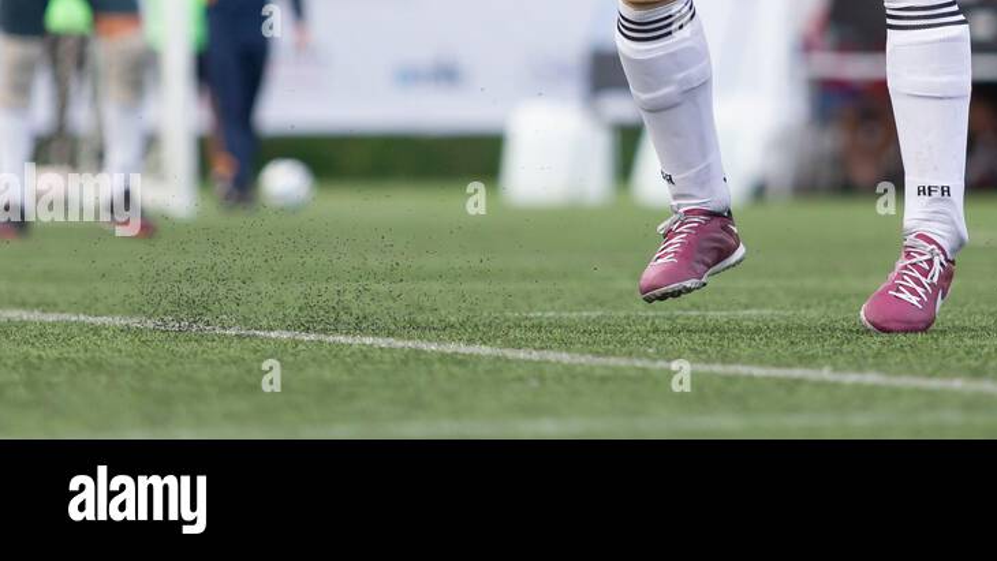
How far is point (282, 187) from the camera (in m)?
16.828
